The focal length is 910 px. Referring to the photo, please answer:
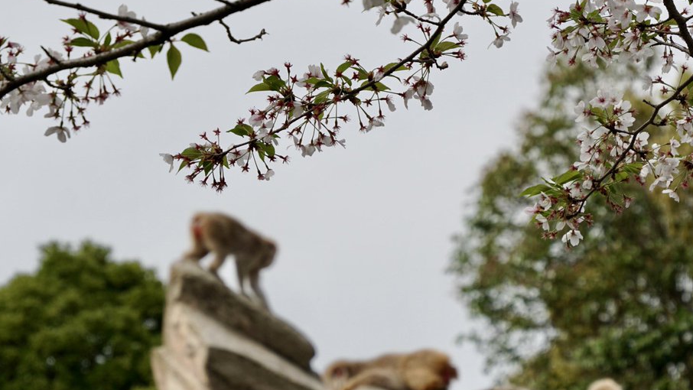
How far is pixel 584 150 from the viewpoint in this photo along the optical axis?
3.65 m

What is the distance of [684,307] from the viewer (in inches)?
803

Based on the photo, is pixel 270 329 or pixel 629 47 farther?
pixel 270 329

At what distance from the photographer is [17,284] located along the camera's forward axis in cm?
2819

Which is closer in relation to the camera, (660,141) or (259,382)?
(259,382)

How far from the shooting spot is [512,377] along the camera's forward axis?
21.7 m

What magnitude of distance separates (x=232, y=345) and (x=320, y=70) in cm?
1032

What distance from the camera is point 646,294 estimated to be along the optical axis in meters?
21.2

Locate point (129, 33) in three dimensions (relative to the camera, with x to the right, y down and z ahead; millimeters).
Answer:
(-701, -523, 2937)

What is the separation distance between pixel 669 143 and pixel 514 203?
18.9m

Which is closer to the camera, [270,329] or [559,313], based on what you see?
[270,329]

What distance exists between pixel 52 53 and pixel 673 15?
7.18 ft

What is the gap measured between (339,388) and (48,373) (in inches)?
558

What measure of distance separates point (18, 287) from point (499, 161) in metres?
15.3

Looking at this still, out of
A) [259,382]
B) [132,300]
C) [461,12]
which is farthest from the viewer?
[132,300]

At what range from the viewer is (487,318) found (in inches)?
867

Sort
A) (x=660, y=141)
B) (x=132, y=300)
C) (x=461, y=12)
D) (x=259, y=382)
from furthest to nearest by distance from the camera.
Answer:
(x=132, y=300)
(x=660, y=141)
(x=259, y=382)
(x=461, y=12)

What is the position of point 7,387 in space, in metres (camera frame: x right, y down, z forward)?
(-9.45, 5.36, 25.56)

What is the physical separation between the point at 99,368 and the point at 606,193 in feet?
79.0

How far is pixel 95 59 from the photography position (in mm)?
2874

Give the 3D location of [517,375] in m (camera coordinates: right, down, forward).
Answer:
(4.07, 4.29, 21.74)

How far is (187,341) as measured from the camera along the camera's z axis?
12.9 metres

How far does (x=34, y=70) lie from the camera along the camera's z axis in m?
3.00
